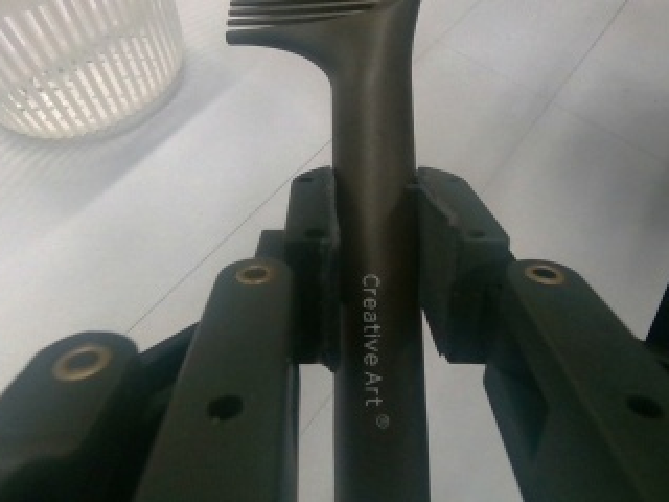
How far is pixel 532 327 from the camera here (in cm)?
6.6

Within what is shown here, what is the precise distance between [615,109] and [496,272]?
29.3cm

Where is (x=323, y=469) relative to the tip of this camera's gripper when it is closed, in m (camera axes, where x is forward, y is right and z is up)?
(0.082, -0.012, -0.096)

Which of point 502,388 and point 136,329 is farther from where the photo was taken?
point 136,329

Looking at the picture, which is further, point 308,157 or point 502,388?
point 308,157

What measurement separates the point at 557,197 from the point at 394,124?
0.209m

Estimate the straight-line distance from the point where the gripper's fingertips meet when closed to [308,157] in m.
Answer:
0.171

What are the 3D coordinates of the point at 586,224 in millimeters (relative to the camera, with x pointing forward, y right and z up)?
(255, 144, 15)

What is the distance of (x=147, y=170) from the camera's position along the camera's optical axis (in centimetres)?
26.1

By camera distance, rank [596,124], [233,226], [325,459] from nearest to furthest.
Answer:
1. [325,459]
2. [233,226]
3. [596,124]

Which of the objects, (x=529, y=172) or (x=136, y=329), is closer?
(x=136, y=329)

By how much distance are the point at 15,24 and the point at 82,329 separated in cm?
13.7

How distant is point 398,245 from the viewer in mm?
91

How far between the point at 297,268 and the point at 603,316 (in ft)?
0.163

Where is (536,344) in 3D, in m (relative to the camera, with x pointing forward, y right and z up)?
(0.064, 0.029, -0.013)

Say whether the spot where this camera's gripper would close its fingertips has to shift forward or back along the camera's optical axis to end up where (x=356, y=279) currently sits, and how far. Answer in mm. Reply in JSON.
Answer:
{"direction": "back", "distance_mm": 17}

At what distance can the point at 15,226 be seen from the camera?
240 millimetres

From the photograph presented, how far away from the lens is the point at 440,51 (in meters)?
0.322

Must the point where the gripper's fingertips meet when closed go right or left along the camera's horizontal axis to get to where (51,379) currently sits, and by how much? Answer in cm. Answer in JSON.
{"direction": "left", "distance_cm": 4.4}

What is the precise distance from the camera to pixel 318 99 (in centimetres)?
29.3

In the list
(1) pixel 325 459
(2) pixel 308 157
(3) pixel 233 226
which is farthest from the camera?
(2) pixel 308 157

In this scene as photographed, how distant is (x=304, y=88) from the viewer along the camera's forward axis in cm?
29.8

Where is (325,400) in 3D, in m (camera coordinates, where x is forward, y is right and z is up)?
(0.204, -0.004, -0.067)

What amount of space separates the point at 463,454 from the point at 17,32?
0.880 feet

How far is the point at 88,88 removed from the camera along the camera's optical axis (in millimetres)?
240

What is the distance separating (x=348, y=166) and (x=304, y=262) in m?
0.024

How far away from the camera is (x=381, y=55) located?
3.69 inches
